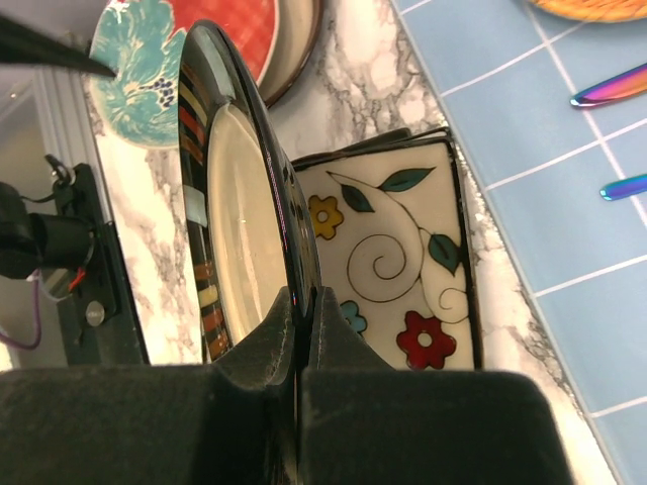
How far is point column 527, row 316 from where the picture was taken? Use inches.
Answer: ~11 inches
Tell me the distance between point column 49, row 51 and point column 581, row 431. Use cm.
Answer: ~36 centimeters
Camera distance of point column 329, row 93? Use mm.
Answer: ~359 millimeters
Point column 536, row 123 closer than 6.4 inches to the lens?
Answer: nope
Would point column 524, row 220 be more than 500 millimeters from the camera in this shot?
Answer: nope
